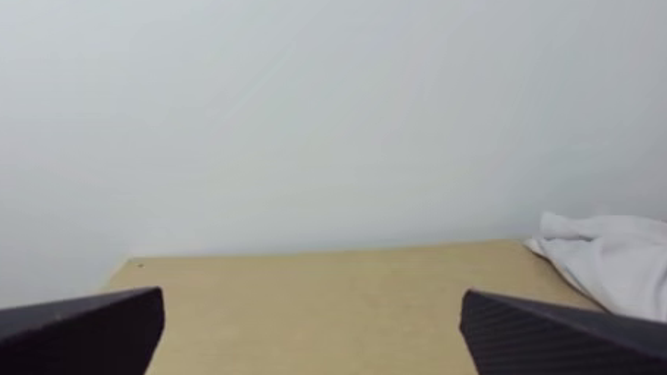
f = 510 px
Q1. Would you say point (374, 355) or point (588, 2) is farther from the camera?
A) point (588, 2) B) point (374, 355)
A1. A

Q2. Would you say point (425, 235) or point (227, 347) is farther from the camera?
A) point (425, 235) B) point (227, 347)
A2. A

Q3. Could you estimate how far point (506, 81) is from the camera?
A) 56 centimeters B) 27 centimeters
A3. A

Q4. Is the separation between point (412, 254) and the camera under 90 centimeters?
A) Yes B) No
A4. A

Q5. For this image, determine the depth of point (505, 150).
A) 30 centimeters B) 110 centimeters C) 57 centimeters
A5. C

